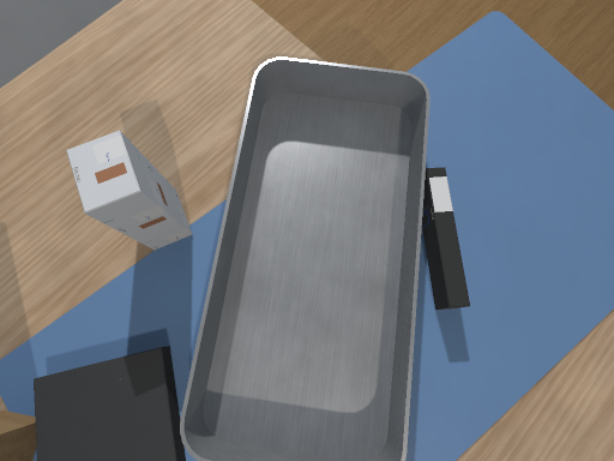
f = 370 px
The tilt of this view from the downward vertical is 15°.
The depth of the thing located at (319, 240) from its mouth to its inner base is 4.9 cm.
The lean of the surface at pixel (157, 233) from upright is 0°.
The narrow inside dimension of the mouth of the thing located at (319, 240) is 15.5 cm.
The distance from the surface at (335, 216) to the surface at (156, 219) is 15.8 cm.
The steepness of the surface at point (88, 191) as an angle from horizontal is 0°.
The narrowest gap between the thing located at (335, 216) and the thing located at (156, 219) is 3.9 cm.
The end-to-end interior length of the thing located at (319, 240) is 33.0 cm.
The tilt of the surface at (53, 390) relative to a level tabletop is 0°.
